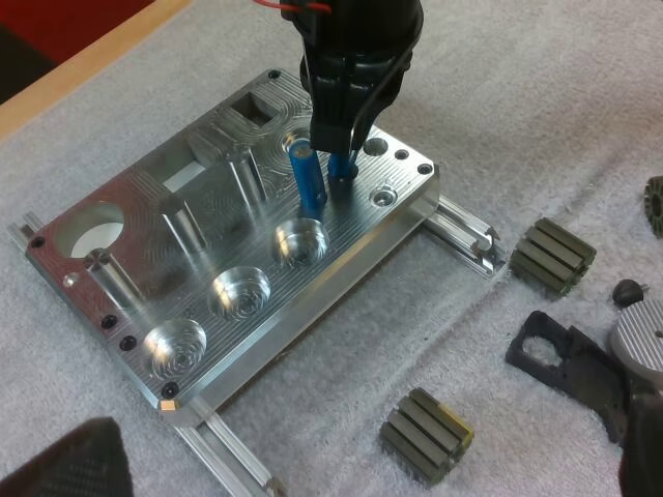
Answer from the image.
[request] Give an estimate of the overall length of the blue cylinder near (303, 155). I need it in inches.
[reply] 1.9 in
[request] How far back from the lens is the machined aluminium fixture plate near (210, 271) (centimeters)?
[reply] 40.0 cm
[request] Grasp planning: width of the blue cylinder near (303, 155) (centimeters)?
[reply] 1.6 cm
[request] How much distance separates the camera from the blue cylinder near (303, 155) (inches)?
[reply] 15.1 in
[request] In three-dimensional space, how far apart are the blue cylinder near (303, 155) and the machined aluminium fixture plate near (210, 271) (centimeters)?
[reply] 9.4 cm
